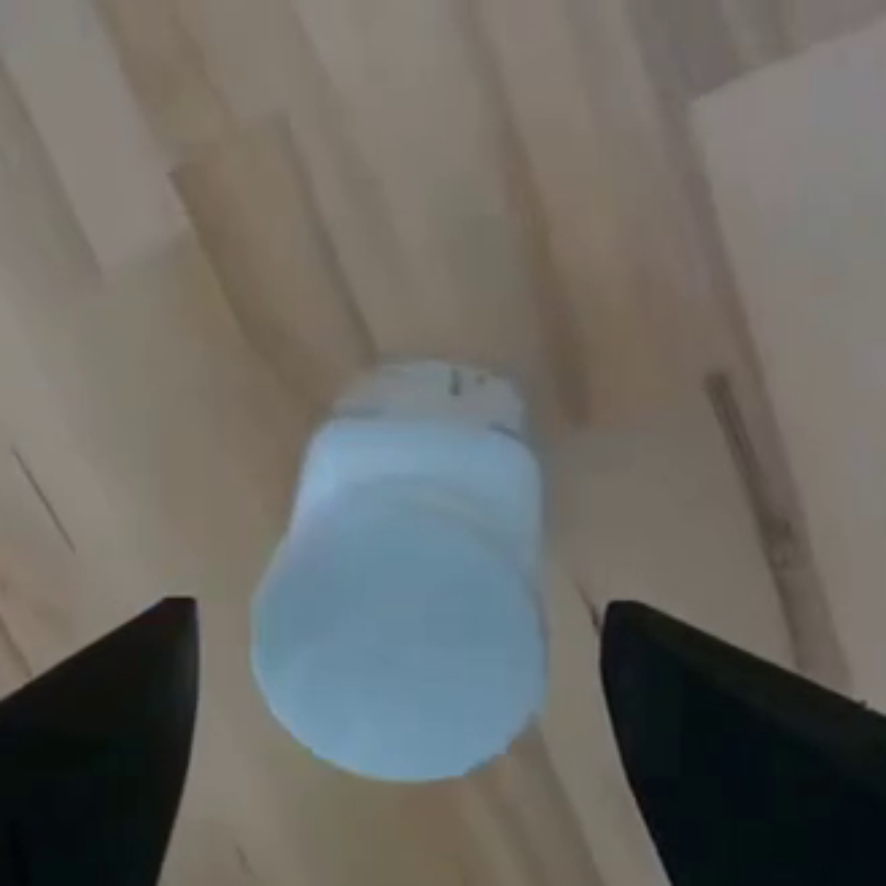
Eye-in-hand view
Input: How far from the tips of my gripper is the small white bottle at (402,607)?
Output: 1.1 centimeters
